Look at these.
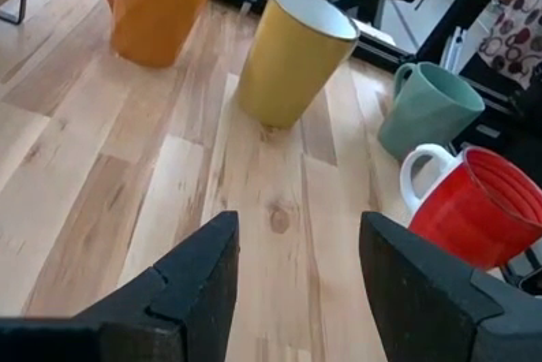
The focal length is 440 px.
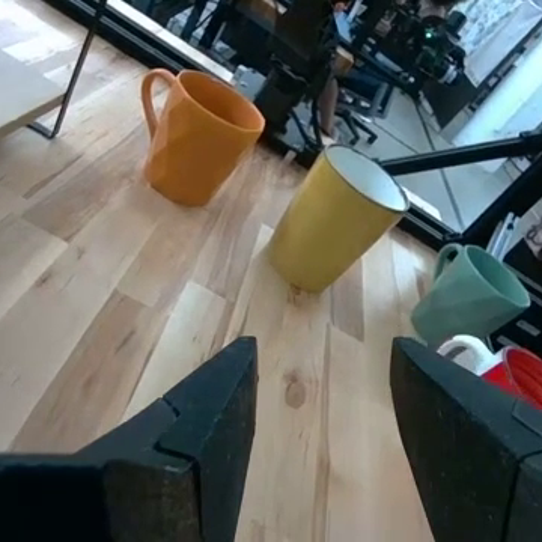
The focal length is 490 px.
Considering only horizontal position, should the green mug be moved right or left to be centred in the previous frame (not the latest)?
left
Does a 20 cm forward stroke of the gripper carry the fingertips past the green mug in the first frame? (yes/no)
no
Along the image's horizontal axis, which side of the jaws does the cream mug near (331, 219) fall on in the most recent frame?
right
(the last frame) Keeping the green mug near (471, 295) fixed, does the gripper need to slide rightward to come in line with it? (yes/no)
yes
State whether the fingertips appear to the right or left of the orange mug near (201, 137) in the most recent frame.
right
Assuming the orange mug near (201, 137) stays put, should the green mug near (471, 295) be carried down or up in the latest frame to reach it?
up
